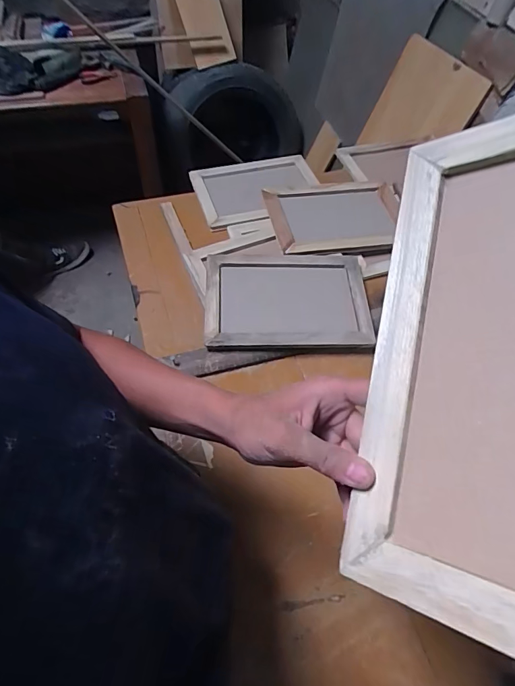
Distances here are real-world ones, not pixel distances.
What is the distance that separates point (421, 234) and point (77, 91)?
4.333 feet

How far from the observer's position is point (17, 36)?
1325 millimetres

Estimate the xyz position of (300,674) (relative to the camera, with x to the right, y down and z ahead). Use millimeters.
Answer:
(51, 391, 488)

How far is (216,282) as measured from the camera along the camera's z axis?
779 millimetres

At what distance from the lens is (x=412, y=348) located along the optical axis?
0.262 m

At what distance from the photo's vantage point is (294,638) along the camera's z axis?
509mm

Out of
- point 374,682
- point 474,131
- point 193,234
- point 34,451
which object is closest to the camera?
point 34,451

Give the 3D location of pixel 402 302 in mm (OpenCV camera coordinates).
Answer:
(96, -27, 274)

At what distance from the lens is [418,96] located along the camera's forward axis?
4.078ft

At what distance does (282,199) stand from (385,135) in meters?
0.706

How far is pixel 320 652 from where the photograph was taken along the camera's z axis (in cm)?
50.4

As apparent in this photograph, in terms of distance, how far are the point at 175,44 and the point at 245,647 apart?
1.716 meters

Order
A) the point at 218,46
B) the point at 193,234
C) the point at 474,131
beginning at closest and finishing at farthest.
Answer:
1. the point at 474,131
2. the point at 193,234
3. the point at 218,46

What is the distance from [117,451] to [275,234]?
67.6 cm

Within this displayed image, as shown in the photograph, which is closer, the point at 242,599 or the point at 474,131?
the point at 474,131

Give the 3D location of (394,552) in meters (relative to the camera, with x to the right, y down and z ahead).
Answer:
(0.077, 0.119, 0.234)

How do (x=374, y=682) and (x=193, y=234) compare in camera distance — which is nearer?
(x=374, y=682)

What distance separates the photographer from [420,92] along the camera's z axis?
48.26 inches

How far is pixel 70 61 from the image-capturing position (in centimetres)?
122.7

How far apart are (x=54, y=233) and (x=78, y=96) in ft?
2.160

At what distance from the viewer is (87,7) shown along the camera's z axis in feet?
5.772

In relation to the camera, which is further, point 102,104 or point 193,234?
point 102,104

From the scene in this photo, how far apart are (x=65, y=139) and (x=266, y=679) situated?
1.579m
